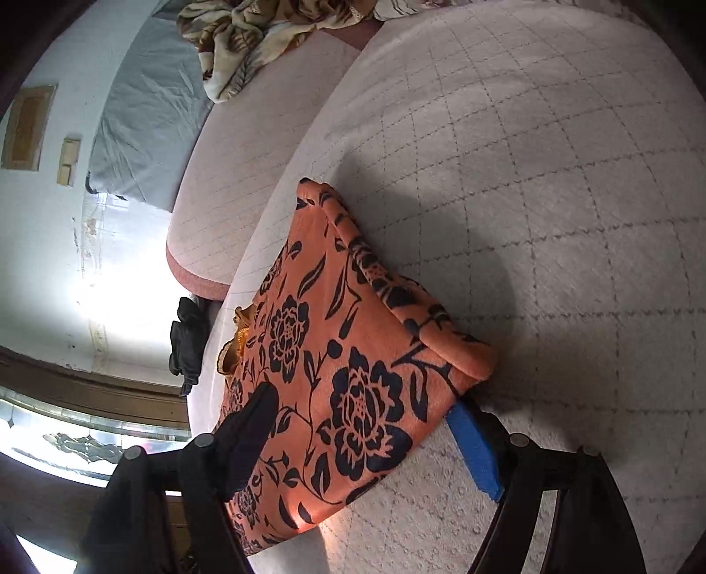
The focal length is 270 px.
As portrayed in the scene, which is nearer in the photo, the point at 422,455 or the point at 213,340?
the point at 422,455

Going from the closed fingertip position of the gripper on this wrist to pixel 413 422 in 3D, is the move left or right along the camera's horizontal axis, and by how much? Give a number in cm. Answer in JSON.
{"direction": "right", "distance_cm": 2.2}

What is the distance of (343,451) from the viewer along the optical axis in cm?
14.1

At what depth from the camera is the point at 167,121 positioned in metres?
0.424

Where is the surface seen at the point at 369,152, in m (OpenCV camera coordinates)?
(0.011, -0.147, 0.223)

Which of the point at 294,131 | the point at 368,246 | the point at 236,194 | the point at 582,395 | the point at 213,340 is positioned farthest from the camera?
the point at 213,340

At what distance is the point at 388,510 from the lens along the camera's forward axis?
0.131 meters

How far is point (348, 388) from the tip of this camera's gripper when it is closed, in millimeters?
20

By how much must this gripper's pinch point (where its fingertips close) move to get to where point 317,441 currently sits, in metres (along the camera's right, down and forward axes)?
(-0.028, 0.049, 0.034)

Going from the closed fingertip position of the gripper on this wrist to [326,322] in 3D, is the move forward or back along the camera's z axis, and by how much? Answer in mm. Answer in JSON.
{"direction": "forward", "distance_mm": 50}

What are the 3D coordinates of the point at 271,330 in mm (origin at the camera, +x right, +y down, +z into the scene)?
(-86, 20, 262)

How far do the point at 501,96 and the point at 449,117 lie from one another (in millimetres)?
44

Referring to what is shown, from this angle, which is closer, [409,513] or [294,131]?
[409,513]

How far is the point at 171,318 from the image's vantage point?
101.9 centimetres

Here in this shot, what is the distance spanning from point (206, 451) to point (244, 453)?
0.014m

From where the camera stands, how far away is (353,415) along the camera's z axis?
0.140 m

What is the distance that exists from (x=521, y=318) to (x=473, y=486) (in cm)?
8.0

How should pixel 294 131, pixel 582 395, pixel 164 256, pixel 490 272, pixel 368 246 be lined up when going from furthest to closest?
pixel 164 256 → pixel 294 131 → pixel 368 246 → pixel 490 272 → pixel 582 395

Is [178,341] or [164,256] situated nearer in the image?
[178,341]

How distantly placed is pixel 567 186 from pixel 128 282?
124.5cm

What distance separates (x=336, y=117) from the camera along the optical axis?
30.8cm

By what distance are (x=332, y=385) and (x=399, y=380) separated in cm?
5.8

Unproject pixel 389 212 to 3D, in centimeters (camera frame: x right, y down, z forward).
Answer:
(2.3, -7.1, 18.7)

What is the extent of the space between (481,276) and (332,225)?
117 millimetres

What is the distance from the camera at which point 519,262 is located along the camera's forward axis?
0.352ft

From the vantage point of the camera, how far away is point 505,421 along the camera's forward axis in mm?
98

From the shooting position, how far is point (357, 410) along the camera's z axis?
13.7 cm
